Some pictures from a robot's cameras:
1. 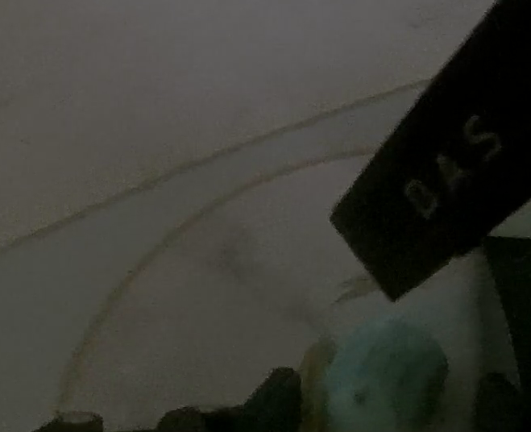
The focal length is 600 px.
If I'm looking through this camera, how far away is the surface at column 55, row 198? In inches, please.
7.4 inches
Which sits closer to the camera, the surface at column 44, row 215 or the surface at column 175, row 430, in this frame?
the surface at column 175, row 430
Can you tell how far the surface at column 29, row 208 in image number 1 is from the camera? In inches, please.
7.3 inches
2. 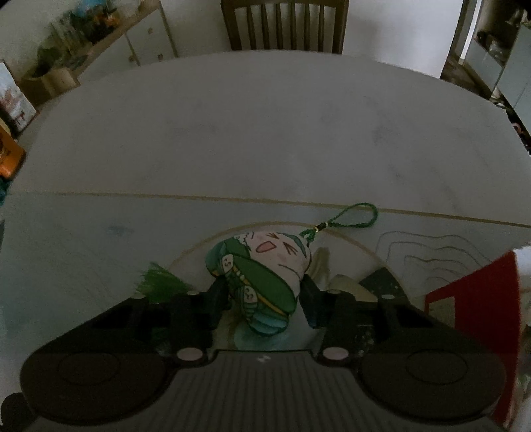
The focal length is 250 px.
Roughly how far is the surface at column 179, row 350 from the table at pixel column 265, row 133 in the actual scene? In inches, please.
9.1 inches
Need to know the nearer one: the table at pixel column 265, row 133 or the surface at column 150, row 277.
the surface at column 150, row 277
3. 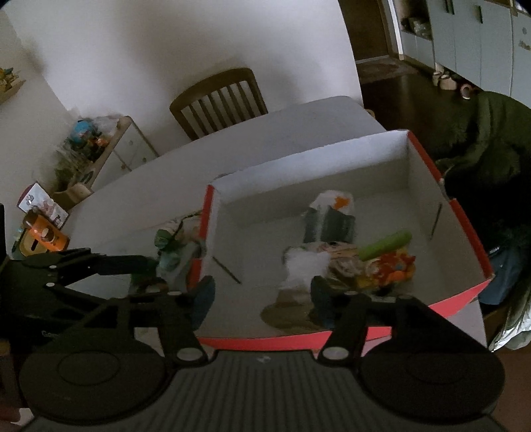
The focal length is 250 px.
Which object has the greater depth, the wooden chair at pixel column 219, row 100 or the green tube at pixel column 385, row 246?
the wooden chair
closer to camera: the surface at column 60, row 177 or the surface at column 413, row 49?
the surface at column 60, row 177
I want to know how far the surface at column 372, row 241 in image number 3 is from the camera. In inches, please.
11.9 inches
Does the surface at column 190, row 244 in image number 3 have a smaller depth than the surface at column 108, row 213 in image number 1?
no
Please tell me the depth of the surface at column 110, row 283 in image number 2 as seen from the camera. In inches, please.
7.5 inches
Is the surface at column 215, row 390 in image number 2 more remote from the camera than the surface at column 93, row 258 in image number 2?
no
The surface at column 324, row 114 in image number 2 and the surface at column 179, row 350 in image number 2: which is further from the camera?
the surface at column 324, row 114 in image number 2
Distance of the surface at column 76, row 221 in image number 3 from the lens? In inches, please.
27.1 inches
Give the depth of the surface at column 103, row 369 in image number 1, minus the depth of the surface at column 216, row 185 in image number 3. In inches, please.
-6.8 inches
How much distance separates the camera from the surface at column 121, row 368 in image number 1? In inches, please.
5.8 inches
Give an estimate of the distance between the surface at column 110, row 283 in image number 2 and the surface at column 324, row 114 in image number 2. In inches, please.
11.2 inches
